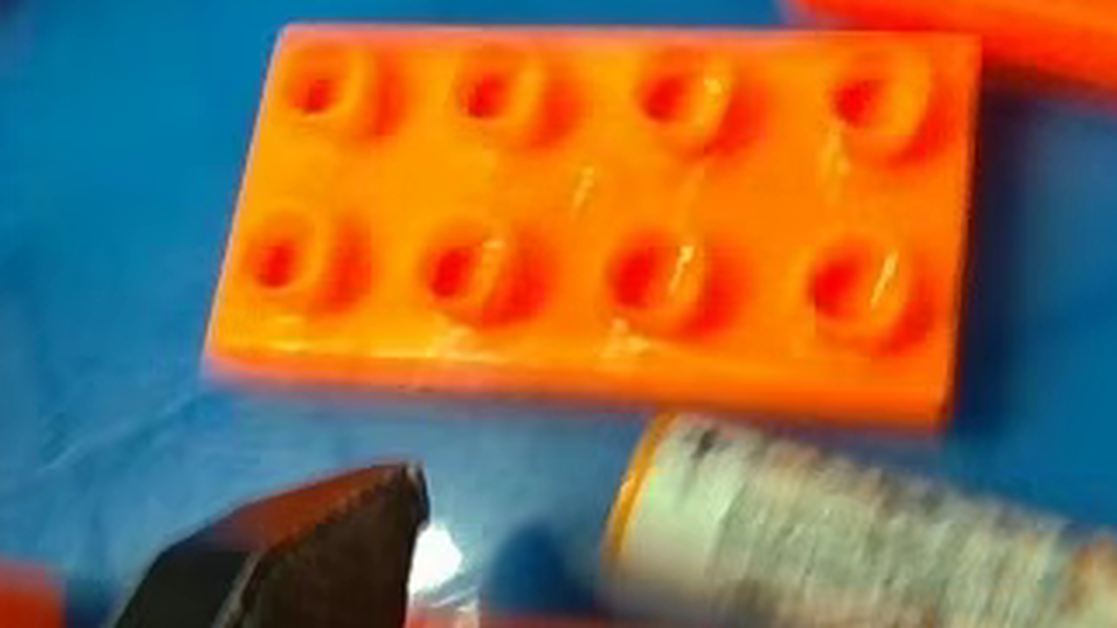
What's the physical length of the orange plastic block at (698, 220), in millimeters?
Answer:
63 millimeters
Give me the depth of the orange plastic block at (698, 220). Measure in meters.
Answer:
0.110 meters
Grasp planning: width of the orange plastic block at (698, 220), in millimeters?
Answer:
31 millimeters
